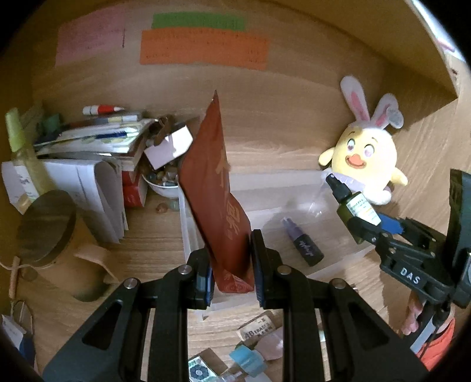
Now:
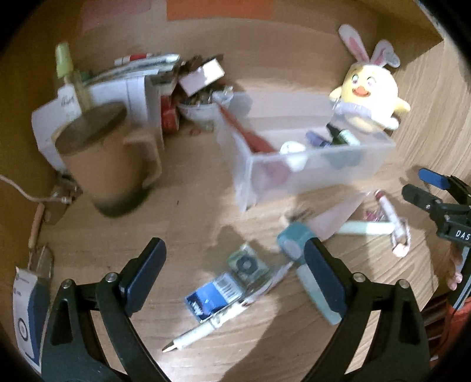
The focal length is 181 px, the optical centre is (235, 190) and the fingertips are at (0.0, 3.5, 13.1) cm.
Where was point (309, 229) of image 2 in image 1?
[258, 358]
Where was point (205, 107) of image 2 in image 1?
[171, 186]
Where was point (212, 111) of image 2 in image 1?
[177, 192]
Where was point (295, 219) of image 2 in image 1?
[250, 336]
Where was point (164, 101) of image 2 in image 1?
[127, 177]
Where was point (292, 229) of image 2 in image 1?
[242, 354]
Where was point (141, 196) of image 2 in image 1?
[103, 288]
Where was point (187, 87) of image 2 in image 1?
[153, 161]
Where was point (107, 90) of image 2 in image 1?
[61, 172]
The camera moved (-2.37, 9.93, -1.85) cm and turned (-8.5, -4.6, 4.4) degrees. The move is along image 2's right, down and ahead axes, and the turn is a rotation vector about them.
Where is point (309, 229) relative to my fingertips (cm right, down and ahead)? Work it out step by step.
In image 1: (258, 358)
Lens distortion: too large to triangulate
Estimated depth ~ 14.8 cm
Right of the camera ~ 6.5 cm
Down from the camera ~ 3.5 cm
Offset = (right, down, depth) - fingertips = (6.5, 3.5, 14.8) - (0.0, 3.5, 13.1) = (6.5, 0.0, 1.7) cm
Between the fingers? no
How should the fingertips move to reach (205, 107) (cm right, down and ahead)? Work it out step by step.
In image 1: (171, 186)
Lens distortion: too large to triangulate
Estimated depth ~ 26.8 cm
Right of the camera ~ -4.7 cm
Down from the camera ~ -13.3 cm
Offset = (right, down, depth) - fingertips = (-4.7, -13.3, 26.8) - (0.0, 3.5, 13.1) = (-4.7, -16.8, 13.7) cm
Between the fingers? no
